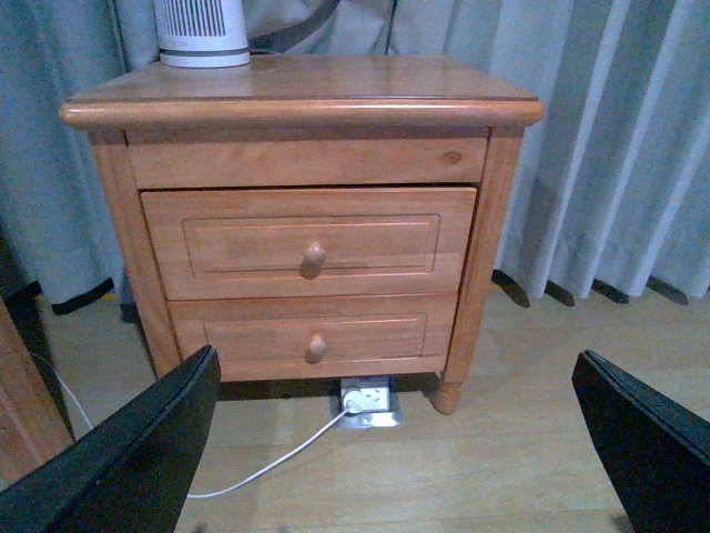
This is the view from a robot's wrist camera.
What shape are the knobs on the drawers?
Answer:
The drawer knobs are round.
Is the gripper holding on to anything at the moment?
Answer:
No, nothing
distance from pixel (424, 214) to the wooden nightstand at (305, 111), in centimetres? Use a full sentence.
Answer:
Measured point to point, pixel (424, 214) and the wooden nightstand at (305, 111) are 17.0 centimetres apart.
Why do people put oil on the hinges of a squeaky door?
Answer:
Oil reduces the friction between the moving parts, so they turn smoothly and quietly.
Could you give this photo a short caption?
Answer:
Wooden cabinet in front of blue curtains
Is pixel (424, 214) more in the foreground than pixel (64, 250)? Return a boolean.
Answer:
True
